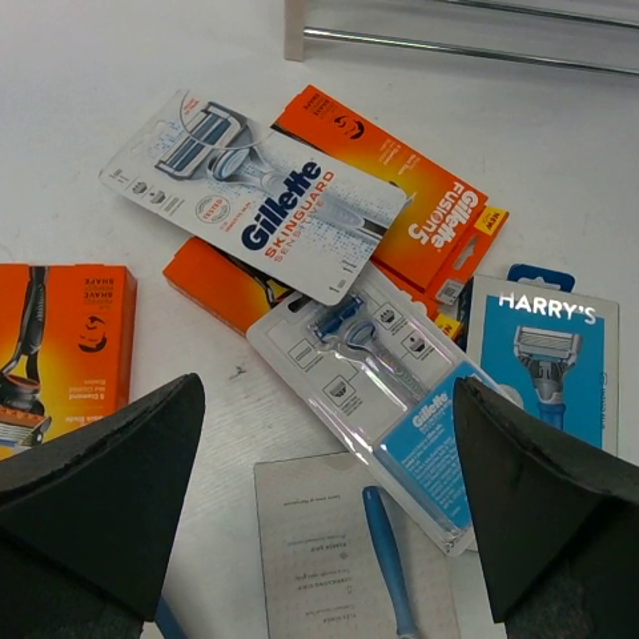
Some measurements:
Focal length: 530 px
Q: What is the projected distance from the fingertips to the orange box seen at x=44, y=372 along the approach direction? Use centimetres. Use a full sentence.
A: For the fingertips to be even with the orange box seen at x=44, y=372, the arm must advance 10.6 centimetres.
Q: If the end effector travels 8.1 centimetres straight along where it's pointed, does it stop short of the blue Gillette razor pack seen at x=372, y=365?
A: Yes
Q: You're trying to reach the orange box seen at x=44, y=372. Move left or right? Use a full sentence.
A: To bring the tool in line with the orange box seen at x=44, y=372, nudge it left.
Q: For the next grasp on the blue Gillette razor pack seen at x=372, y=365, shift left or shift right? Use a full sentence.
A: With respect to the fingers, the blue Gillette razor pack seen at x=372, y=365 is located on the right.
